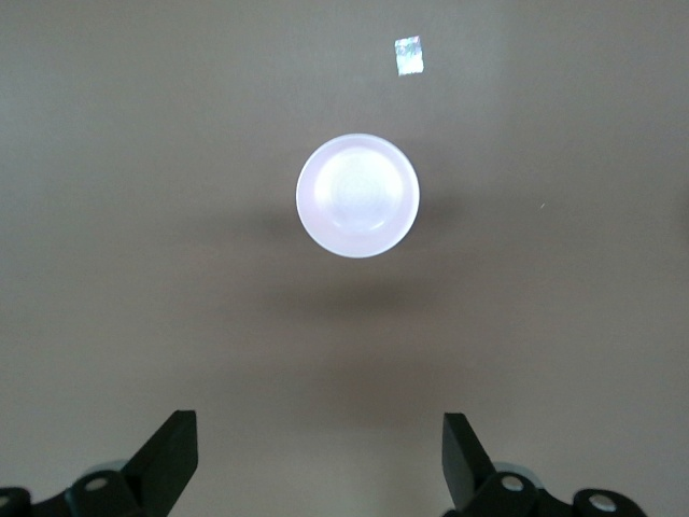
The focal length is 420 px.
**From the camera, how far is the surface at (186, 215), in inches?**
~18.1in

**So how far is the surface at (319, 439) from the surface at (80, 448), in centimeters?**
~33.1cm

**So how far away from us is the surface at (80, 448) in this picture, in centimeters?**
~56.8cm

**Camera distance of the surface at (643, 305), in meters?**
~0.473m

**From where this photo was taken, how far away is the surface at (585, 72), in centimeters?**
~40.0cm

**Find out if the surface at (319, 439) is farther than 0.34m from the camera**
Yep

